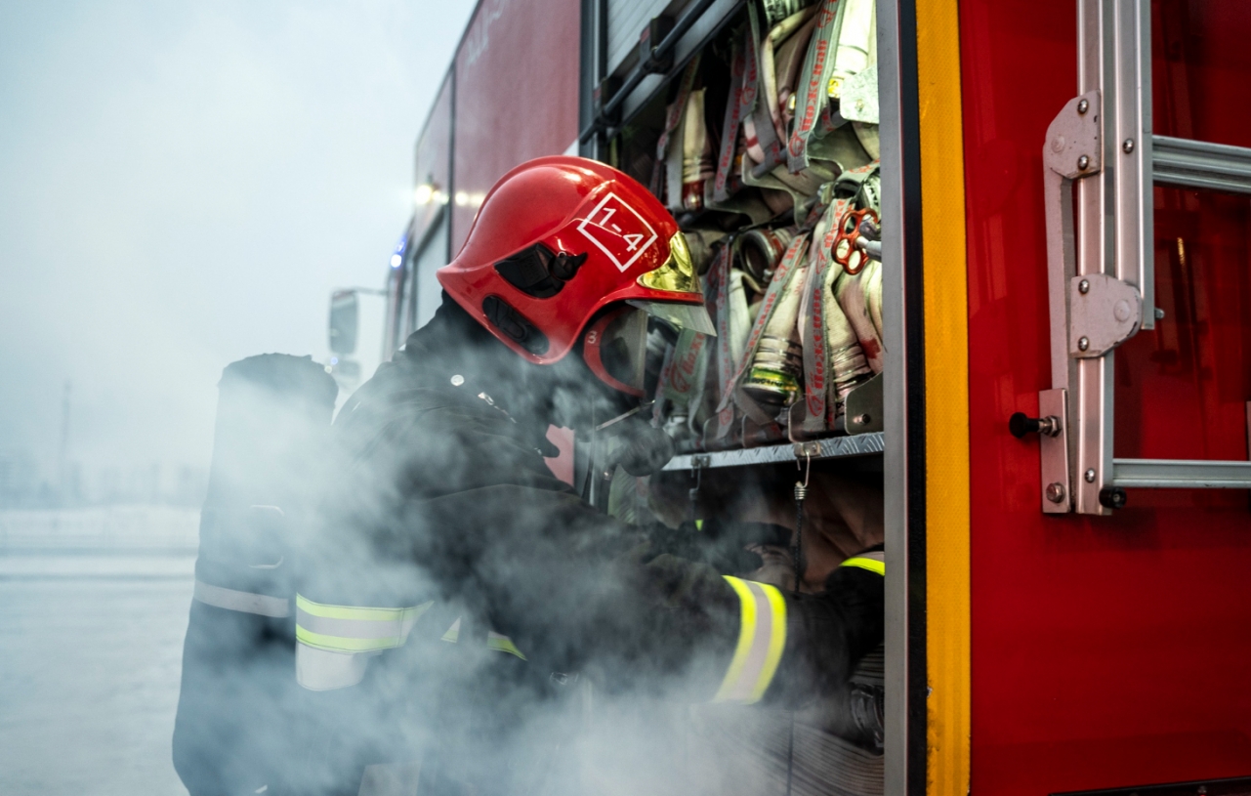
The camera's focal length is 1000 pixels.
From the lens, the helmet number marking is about 133 cm away.
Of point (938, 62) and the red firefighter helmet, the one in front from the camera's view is point (938, 62).
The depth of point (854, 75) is 134 cm.
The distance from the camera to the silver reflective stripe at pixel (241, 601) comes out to 114 cm.
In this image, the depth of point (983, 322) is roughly 90 cm.
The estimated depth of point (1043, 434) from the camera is 89 cm.
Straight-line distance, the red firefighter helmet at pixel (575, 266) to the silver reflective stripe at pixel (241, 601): 57 cm.
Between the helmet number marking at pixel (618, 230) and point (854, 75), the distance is 38 cm.
